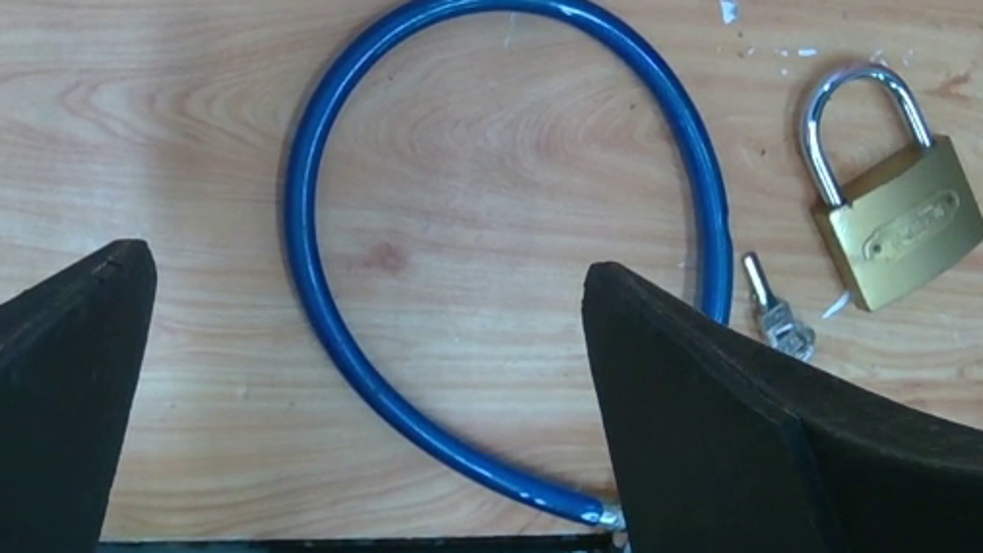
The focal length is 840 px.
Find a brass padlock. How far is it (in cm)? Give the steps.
Location: (900, 218)
Edge pixels: (819, 207), (951, 145)
Size in pixels = sqrt((951 - 819)**2 + (207 - 145)**2) = 146 px
True size ~ 6.2 cm
Distance = focal length * true size / size in pixels = 840 * 6.2 / 146 = 35.7 cm
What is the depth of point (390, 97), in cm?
32.1
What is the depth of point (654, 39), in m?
0.338
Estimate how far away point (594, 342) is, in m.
0.140
